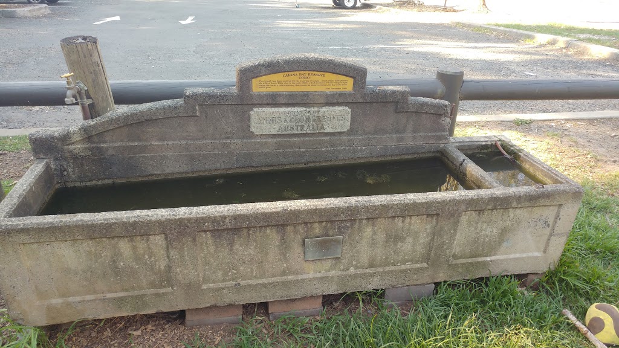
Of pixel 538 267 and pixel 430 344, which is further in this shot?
pixel 538 267

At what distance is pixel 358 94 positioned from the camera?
316 centimetres

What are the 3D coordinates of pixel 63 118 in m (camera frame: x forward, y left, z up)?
(5.63, 3.46, 0.78)

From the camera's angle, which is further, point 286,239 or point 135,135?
point 135,135

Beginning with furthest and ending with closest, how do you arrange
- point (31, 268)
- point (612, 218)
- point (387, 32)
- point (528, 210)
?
point (387, 32), point (612, 218), point (528, 210), point (31, 268)

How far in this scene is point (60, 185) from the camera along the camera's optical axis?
293 centimetres

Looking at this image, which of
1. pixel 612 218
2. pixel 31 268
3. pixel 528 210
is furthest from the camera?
pixel 612 218

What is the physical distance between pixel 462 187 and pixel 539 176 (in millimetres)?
550

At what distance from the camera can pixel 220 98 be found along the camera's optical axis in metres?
2.94

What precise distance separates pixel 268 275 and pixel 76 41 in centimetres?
221

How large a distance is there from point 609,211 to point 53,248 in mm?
4471

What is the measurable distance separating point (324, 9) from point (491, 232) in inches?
689

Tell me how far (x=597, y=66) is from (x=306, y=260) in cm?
985

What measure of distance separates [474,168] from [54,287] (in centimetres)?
286

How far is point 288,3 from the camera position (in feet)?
66.4

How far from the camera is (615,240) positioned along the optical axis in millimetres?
3191

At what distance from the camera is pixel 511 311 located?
2.59 meters

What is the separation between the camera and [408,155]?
354 cm

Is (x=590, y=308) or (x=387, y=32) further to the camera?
(x=387, y=32)

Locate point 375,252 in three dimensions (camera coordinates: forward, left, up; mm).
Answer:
(2494, -408, -487)

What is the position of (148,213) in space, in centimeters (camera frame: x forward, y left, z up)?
(214, 86, -21)

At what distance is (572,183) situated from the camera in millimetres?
2648

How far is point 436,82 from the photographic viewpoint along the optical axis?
13.9 ft
